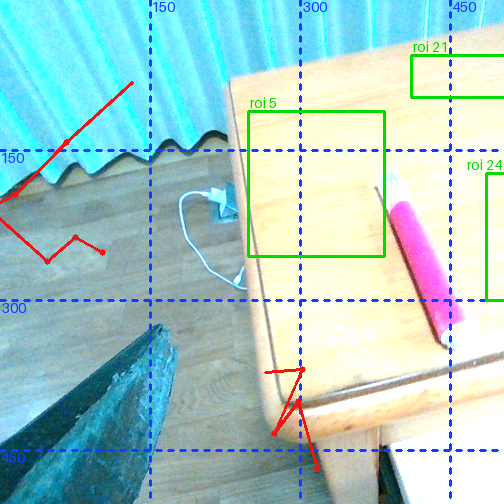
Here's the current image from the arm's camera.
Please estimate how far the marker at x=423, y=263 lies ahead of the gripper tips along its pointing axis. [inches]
4.3
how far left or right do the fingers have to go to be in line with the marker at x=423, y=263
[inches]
2.2 to the right
